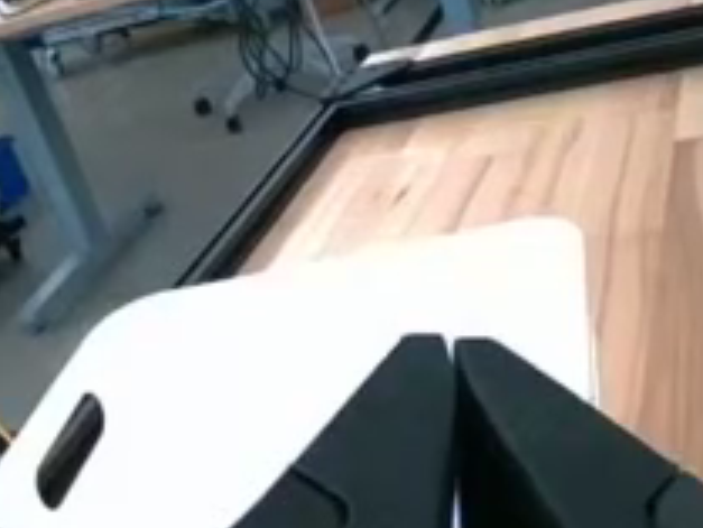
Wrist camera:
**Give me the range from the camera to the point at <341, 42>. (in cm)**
393.2 cm

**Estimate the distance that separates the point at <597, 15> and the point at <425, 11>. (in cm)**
325.8 cm

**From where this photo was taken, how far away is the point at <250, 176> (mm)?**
3288 mm

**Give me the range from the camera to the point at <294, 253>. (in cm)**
64.0 cm

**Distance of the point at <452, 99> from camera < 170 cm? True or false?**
True

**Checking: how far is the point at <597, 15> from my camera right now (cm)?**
83.9 cm

